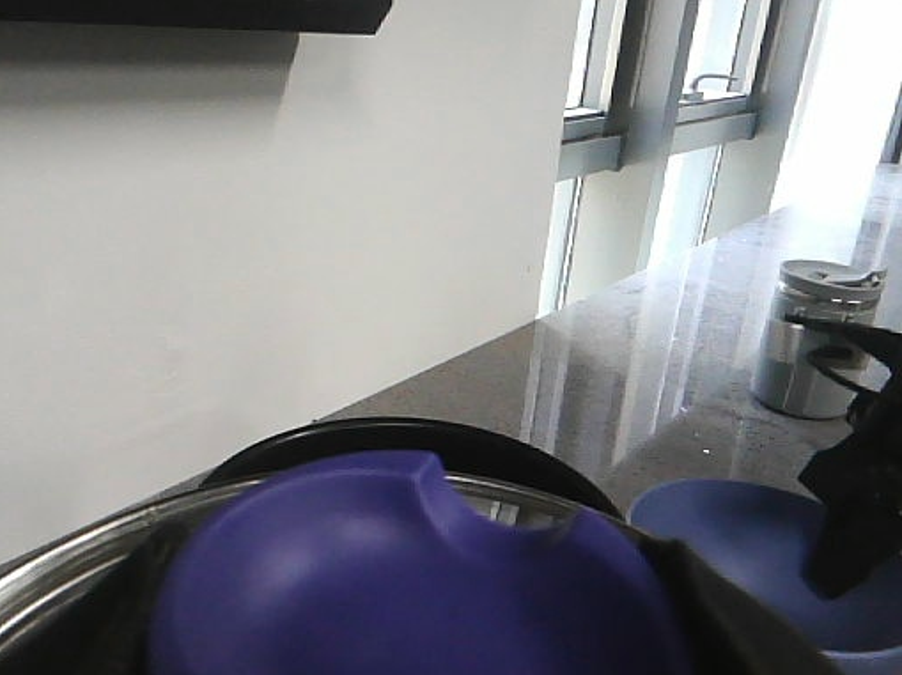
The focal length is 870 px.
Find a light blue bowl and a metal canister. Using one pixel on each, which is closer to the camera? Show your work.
Light blue bowl: pixel (752, 530), depth ≈ 52.9 cm
Metal canister: pixel (816, 289), depth ≈ 75.2 cm
Comparison: 52.9 < 75.2
Closer to the camera: light blue bowl
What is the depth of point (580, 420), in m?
0.73
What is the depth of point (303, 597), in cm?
9.3
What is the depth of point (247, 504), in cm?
9.9
